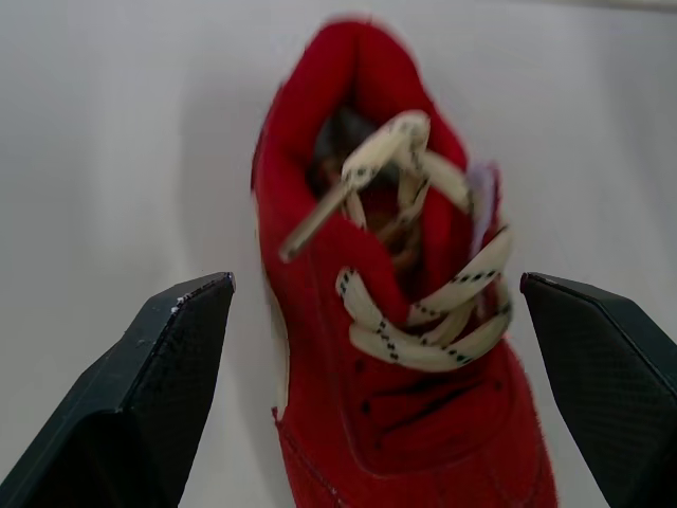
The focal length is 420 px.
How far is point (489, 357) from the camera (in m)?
0.097
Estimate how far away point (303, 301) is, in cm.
9.5
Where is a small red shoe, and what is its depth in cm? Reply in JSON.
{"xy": [405, 410], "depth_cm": 9.3}
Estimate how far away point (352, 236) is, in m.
0.089
